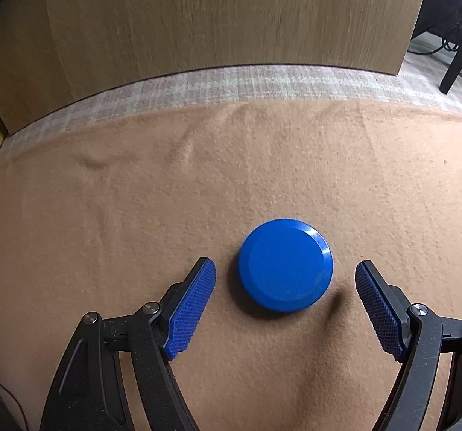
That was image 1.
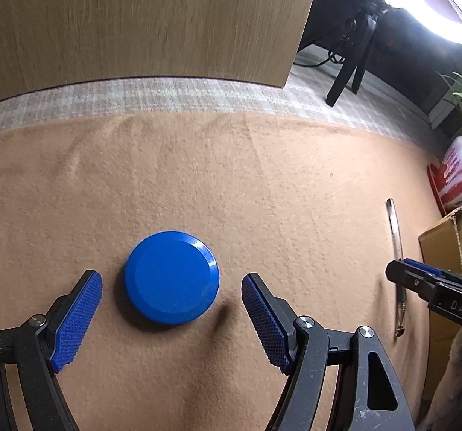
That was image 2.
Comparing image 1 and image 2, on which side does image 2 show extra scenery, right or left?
right
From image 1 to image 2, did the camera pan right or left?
right
